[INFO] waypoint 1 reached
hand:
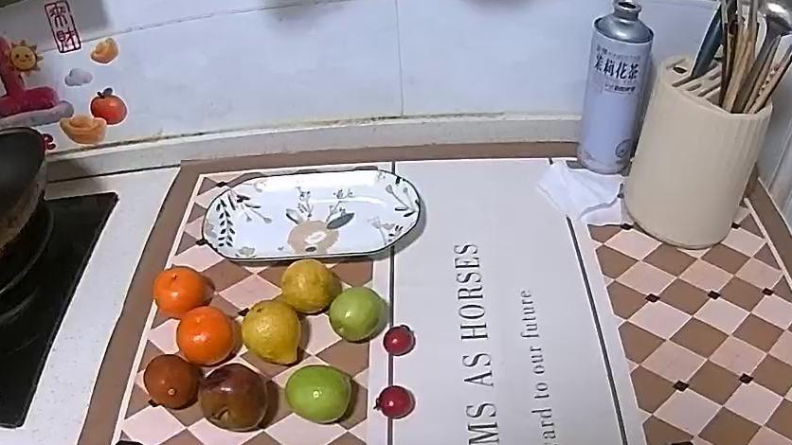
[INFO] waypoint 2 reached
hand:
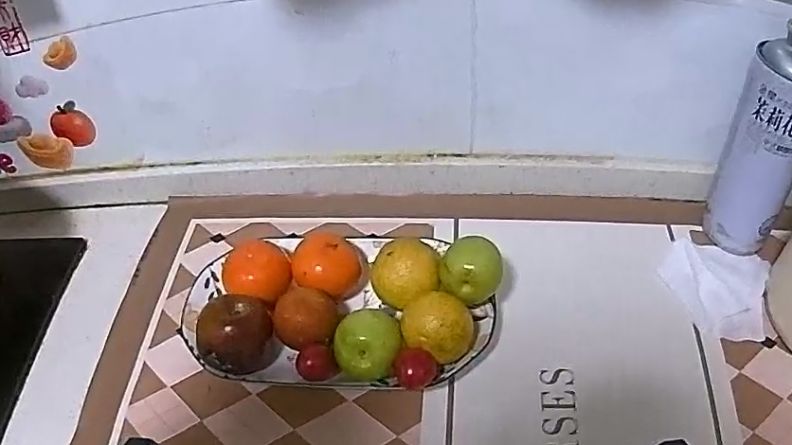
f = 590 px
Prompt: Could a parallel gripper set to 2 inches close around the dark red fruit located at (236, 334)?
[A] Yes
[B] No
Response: B

